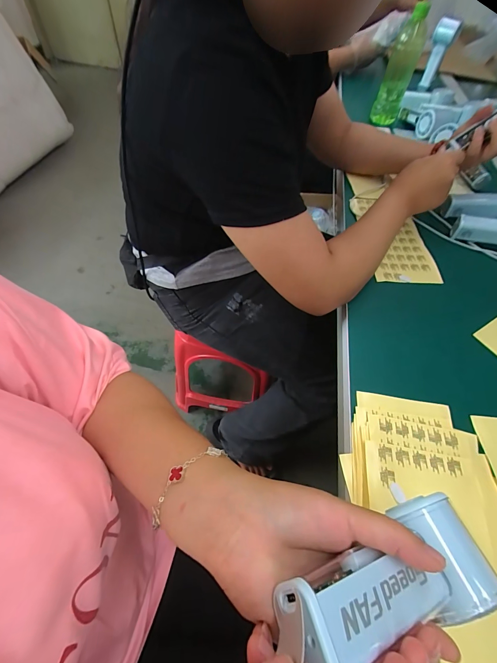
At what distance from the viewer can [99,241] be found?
149.6 centimetres

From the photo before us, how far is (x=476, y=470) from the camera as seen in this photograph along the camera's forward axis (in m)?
0.288

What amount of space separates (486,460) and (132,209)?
595 mm

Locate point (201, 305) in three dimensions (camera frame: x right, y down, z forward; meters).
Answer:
(-0.095, -0.053, 0.584)

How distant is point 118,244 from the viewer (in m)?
1.459

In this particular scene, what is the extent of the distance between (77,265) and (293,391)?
137.7 centimetres

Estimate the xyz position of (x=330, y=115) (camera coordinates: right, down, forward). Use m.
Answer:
(0.152, -0.399, 0.531)

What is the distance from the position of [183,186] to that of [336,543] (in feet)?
1.301

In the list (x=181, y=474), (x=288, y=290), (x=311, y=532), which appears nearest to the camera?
(x=311, y=532)

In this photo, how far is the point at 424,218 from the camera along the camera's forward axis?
20.74 inches

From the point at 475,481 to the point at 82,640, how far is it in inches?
13.67

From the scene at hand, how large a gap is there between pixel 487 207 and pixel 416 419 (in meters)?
0.442

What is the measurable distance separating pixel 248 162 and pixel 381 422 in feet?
1.020

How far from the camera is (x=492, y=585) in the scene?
168mm

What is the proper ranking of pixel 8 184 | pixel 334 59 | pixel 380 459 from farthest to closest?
pixel 8 184
pixel 334 59
pixel 380 459

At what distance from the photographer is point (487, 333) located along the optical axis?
394 millimetres

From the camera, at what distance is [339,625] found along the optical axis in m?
0.127

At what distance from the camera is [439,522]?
0.185 m

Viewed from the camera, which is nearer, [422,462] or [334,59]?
[422,462]

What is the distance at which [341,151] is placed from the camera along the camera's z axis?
1.956 feet

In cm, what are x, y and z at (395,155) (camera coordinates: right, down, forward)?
(31.0, -37.2, 60.6)

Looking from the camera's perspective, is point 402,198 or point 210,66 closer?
point 210,66

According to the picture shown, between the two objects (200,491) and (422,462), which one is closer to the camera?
(200,491)
